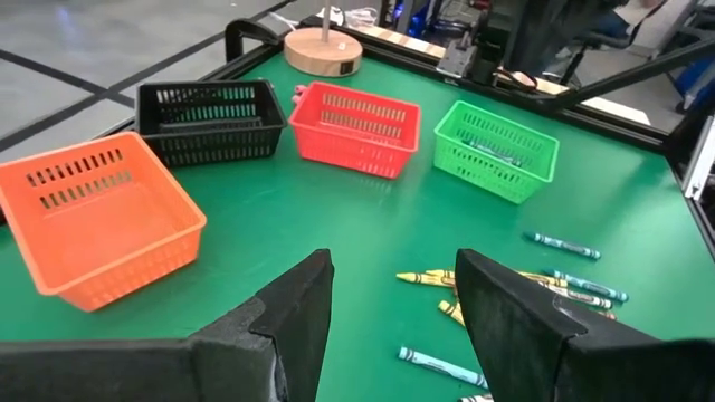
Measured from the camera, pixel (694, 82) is 266.0 centimeters away.
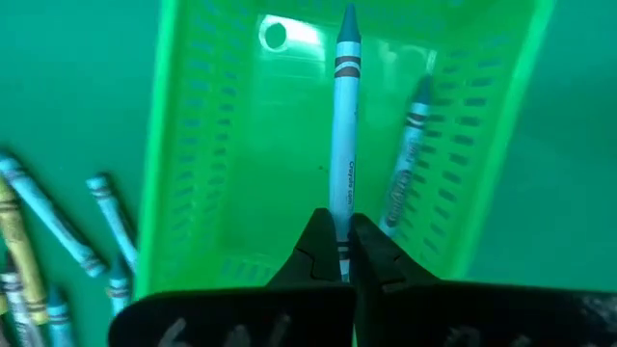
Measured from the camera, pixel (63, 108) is 16.3 centimeters away.
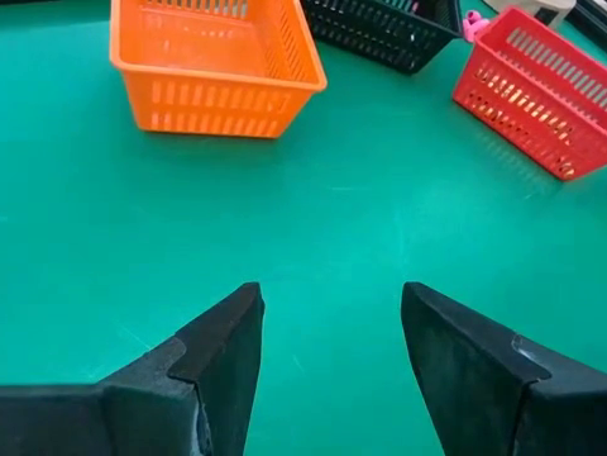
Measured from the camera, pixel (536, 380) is 5.9 centimeters away.
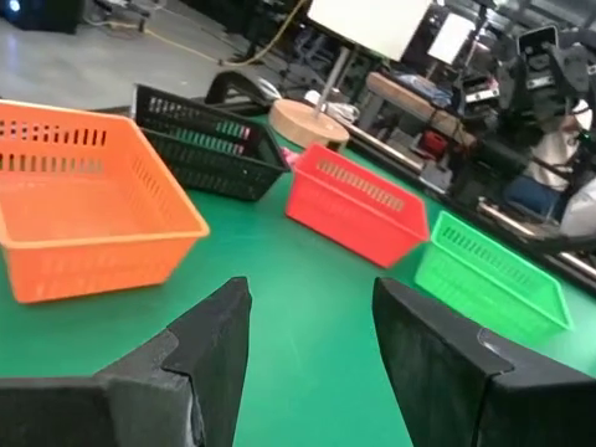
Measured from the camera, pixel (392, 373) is 9.4 centimeters away.
